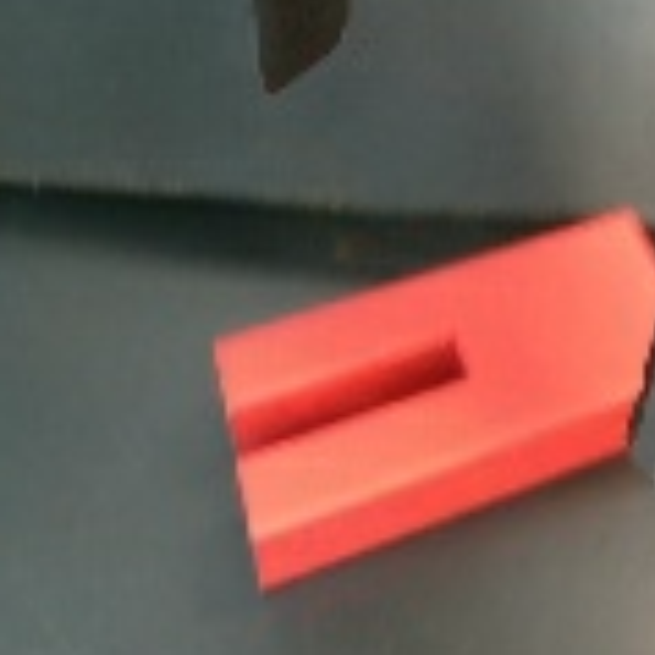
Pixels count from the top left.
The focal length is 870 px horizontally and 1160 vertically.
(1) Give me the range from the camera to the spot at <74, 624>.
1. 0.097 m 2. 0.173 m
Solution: 2. 0.173 m
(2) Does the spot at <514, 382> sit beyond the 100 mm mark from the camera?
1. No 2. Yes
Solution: 2. Yes
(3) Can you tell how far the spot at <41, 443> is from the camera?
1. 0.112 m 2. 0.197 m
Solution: 2. 0.197 m
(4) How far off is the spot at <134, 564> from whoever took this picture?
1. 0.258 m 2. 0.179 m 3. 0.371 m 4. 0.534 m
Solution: 2. 0.179 m
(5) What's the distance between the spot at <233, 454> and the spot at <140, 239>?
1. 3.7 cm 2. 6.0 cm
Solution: 2. 6.0 cm
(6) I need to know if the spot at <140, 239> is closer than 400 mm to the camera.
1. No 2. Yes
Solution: 2. Yes
